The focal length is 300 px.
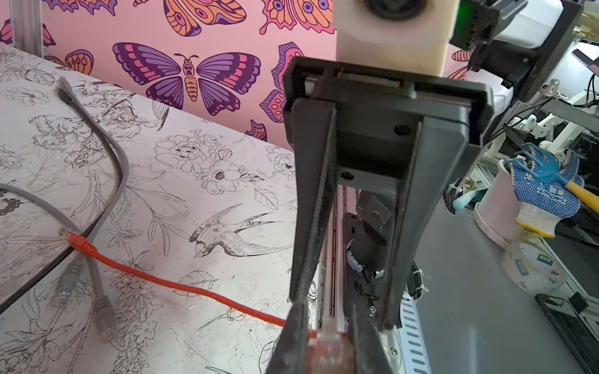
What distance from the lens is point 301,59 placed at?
149 mm

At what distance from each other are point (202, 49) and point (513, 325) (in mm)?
772

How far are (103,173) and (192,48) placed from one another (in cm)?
32.3

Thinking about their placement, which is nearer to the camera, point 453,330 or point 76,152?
point 453,330

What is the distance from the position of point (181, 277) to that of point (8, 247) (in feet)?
0.577

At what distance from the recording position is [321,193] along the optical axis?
12.8cm

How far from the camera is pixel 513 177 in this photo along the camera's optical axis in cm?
59.6

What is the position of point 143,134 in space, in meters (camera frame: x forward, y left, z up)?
(0.577, 0.282, 0.092)

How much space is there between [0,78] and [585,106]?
3.797 feet

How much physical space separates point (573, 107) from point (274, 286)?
0.716 m

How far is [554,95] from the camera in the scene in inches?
24.38

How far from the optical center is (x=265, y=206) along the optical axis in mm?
537

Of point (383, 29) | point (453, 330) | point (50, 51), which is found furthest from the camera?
point (50, 51)

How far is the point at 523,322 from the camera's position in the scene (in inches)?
20.22

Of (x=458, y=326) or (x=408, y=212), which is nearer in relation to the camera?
(x=408, y=212)

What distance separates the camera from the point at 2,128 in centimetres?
48.3

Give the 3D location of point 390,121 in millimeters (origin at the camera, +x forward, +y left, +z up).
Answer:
(131, -41, 28)

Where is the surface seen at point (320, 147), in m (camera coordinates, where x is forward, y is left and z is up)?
(0.131, -0.009, 0.016)

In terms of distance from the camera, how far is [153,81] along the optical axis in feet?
2.338

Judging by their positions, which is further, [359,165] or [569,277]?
[569,277]

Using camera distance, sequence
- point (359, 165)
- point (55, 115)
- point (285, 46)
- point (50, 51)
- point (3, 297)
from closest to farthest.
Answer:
point (359, 165)
point (3, 297)
point (55, 115)
point (285, 46)
point (50, 51)

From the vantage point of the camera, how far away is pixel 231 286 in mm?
406

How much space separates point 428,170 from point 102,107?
2.145 ft
